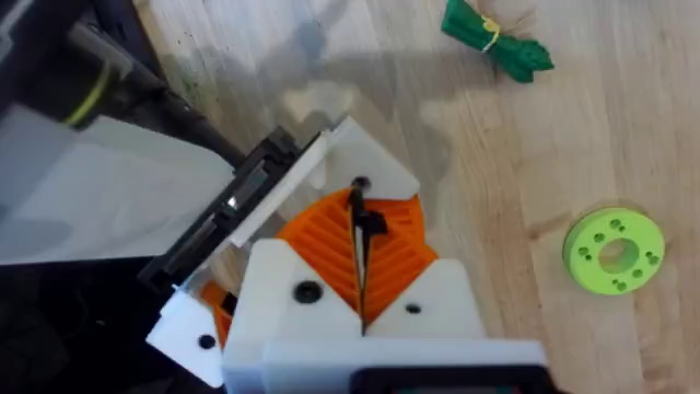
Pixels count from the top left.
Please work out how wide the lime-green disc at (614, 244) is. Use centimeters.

8.7 centimeters

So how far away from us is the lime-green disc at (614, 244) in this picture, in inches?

15.7 inches

